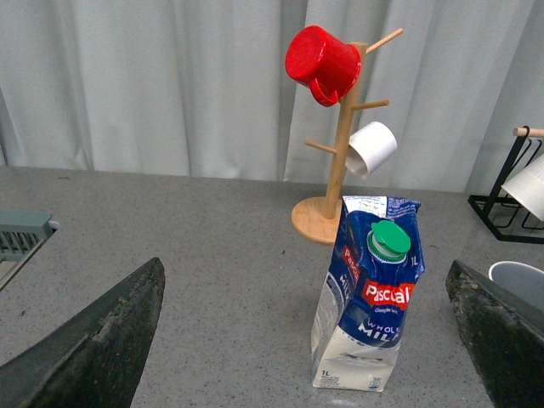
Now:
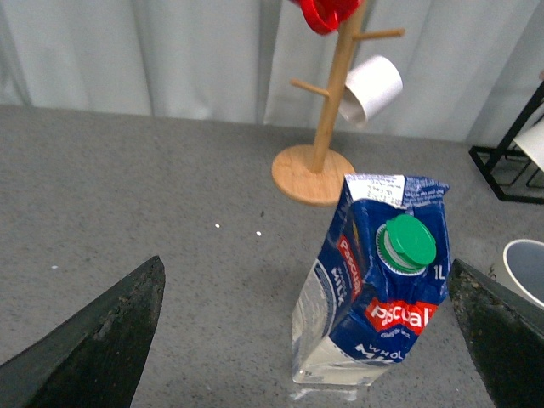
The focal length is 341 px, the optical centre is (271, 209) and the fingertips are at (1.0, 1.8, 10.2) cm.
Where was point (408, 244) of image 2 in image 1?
[388, 238]
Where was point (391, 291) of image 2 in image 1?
[379, 275]
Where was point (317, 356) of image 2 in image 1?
[331, 349]
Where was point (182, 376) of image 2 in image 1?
[217, 379]
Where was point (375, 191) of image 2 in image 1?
[364, 206]
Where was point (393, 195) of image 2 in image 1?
[379, 210]
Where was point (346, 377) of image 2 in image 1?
[358, 379]
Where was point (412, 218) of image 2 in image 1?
[392, 223]
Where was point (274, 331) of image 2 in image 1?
[296, 345]
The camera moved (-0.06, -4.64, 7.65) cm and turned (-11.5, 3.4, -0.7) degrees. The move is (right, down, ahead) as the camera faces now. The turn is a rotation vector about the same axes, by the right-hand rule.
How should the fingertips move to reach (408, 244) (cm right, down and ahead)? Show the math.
Match in image 1: (388, 238)
Lens distortion: small
With the camera's turn undone = (388, 238) rotated by (11.5, -3.4, 0.7) degrees = (366, 171)
Shift in y = 171 - 244 = -73 px
Pixels from centre = 171 - 209 = -38 px
Depth = (focal length * move down - pixels from centre * move ahead) / shift = (341 * (-4.64) - (-38) * 7.65) / (-73) = (-1582.24 - (-290.7)) / (-73) = -1291.54 / (-73) = 17.7 cm
Right of the camera = (x - centre x) * depth / focal length = (408 - 271) * 17.7 / 341 = 7.1 cm
Down from the camera = (y - centre y) * depth / focal length = (244 - 209) * 17.7 / 341 = 1.8 cm
Offset = (right, down, depth) - fingertips = (7.1, 1.8, 17.7) - (1.0, 1.8, 10.2) = (6.1, 0.0, 7.5) cm
Between the fingers? no
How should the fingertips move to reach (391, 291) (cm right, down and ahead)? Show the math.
Match in image 1: (379, 275)
Lens distortion: small
With the camera's turn undone = (379, 275) rotated by (11.5, -3.4, 0.7) degrees = (355, 206)
Shift in y = 206 - 291 = -85 px
Pixels from centre = 206 - 209 = -3 px
Depth = (focal length * move down - pixels from centre * move ahead) / shift = (341 * (-4.64) - (-3) * 7.65) / (-85) = (-1582.24 - (-22.95)) / (-85) = -1559.29 / (-85) = 18.3 cm
Right of the camera = (x - centre x) * depth / focal length = (391 - 271) * 18.3 / 341 = 6.4 cm
Down from the camera = (y - centre y) * depth / focal length = (291 - 209) * 18.3 / 341 = 4.4 cm
Offset = (right, down, depth) - fingertips = (6.4, 4.4, 18.3) - (1.0, 1.8, 10.2) = (5.4, 2.6, 8.1) cm
Between the fingers? no
